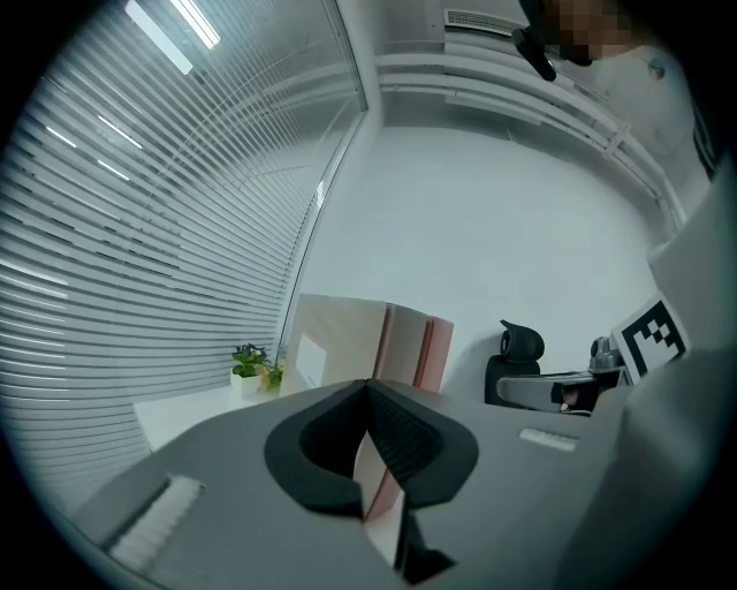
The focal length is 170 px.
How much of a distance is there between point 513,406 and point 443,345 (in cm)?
10.3

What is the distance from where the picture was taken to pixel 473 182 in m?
0.919

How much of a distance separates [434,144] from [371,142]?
487 millimetres

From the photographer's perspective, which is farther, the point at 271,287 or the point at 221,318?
the point at 271,287

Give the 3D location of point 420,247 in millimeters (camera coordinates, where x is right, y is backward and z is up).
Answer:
(268, -900, 246)

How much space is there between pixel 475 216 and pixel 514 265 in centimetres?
35.8

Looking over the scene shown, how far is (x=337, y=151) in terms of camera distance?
77.5cm

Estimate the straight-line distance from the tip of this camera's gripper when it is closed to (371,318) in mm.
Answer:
51

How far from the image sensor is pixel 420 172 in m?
1.006

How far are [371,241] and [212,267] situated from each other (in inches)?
30.04

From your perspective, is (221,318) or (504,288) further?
(504,288)

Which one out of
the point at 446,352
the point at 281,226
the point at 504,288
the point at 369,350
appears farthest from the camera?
the point at 504,288

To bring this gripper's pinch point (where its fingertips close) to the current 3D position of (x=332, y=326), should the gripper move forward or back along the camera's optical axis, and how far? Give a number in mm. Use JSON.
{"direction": "forward", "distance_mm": 75}

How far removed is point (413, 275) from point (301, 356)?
0.751 meters

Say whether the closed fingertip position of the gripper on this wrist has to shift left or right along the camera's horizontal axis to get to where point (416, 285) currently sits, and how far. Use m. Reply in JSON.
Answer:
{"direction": "right", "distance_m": 0.221}

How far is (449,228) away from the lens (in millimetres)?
889

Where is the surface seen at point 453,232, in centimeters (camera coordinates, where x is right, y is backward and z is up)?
(45.4, -88.2, 33.6)

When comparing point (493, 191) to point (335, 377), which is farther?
point (493, 191)

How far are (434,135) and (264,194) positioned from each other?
4.677 feet

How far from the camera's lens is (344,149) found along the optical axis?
791mm

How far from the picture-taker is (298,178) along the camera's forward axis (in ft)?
1.956

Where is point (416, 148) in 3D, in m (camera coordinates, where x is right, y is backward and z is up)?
(0.341, -1.066, 1.095)

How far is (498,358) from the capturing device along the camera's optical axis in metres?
0.526

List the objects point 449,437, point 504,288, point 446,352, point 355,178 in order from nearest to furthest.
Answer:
point 449,437 < point 446,352 < point 504,288 < point 355,178

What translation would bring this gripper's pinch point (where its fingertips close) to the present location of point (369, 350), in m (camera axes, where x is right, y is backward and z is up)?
(-0.010, -0.032, 0.005)

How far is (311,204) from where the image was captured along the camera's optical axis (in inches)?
28.51

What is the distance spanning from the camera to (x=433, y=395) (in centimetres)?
8.1
